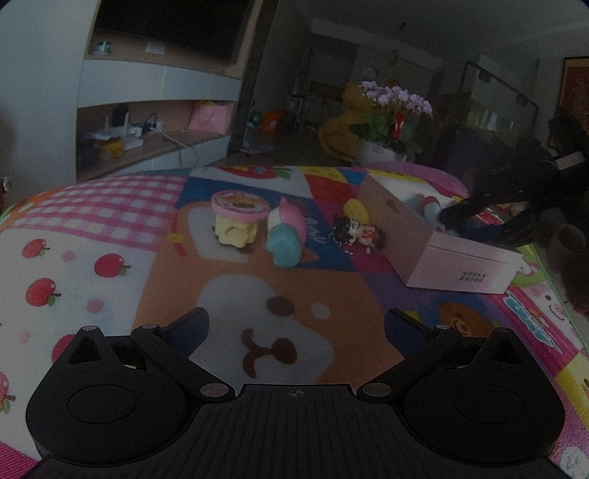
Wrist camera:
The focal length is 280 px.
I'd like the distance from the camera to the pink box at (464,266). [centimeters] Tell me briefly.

Depth: 26.9 centimeters.

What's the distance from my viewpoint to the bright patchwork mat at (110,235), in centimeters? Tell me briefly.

Approximately 21.5 centimeters.

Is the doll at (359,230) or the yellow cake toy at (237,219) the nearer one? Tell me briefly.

The yellow cake toy sits closer.

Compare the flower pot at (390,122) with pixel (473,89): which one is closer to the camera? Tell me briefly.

It's the flower pot at (390,122).

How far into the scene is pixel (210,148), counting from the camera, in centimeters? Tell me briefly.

About 196.6 centimeters from the camera.

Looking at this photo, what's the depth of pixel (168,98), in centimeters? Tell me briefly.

Looks like 127.2 centimeters.

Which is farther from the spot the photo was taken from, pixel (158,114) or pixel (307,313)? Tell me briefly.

Looks like pixel (158,114).

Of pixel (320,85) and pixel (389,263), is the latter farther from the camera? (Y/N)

N

